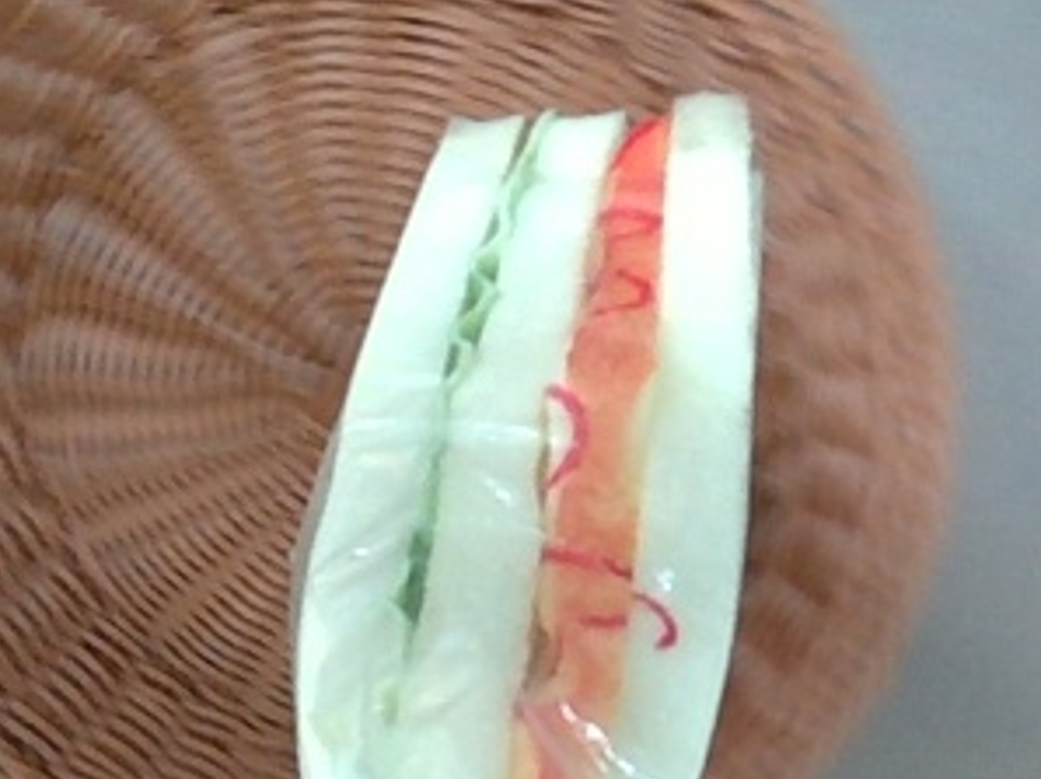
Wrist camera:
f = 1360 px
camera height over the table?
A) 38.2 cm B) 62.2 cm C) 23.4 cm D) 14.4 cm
A)
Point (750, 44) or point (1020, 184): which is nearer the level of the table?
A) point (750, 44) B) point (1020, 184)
B)
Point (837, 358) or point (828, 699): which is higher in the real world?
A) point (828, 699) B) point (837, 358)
A)
